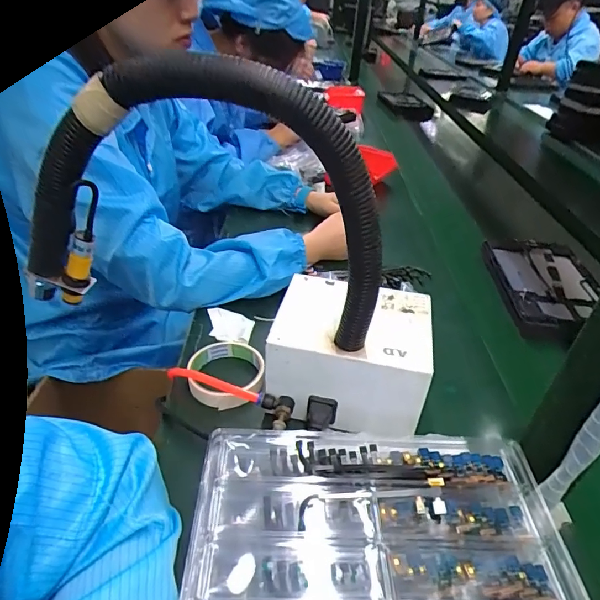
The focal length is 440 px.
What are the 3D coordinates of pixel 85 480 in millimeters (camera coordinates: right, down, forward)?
(-146, 123, 300)

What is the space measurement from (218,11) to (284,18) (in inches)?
6.05

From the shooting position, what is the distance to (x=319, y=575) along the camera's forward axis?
12.15 inches

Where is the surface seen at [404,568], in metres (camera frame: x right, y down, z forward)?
(0.075, 0.193, 0.317)

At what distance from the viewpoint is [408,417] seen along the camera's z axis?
1.370ft

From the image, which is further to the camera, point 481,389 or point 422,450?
point 481,389

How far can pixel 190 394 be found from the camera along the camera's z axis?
19.49 inches

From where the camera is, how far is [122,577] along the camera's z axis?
27.6 centimetres

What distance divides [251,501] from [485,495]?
0.192 metres

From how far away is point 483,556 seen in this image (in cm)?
32.7

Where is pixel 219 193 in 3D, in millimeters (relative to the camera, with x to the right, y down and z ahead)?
(-170, -224, 923)

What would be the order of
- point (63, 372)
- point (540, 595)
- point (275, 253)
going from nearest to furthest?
point (540, 595), point (275, 253), point (63, 372)

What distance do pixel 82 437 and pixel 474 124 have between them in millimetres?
2315

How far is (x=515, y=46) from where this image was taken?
2.316 meters

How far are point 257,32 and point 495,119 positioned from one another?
1.609m

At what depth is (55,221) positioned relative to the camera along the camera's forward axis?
1.192 feet

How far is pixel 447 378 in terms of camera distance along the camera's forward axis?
1.751ft

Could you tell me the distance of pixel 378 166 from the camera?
1.068 metres

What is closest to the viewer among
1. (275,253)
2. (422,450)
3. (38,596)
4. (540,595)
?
(38,596)

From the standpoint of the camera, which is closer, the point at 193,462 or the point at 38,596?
the point at 38,596

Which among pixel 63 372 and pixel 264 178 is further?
pixel 264 178

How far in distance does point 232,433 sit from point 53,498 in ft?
0.464

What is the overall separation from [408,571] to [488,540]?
7.1 centimetres
